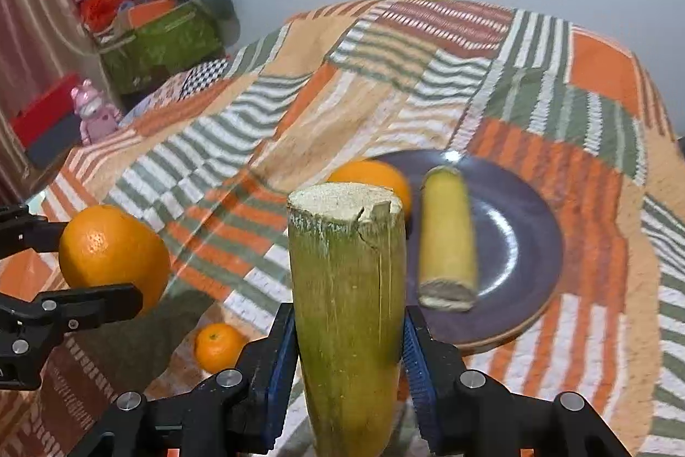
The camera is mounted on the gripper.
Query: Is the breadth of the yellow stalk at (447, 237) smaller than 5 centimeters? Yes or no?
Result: yes
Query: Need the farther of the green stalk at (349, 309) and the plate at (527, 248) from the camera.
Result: plate
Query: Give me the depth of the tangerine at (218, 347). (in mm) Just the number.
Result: 182
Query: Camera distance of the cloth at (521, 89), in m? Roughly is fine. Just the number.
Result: 0.33
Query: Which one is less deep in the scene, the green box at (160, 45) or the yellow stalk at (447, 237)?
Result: yellow stalk
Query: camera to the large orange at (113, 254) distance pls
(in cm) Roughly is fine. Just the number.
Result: 13
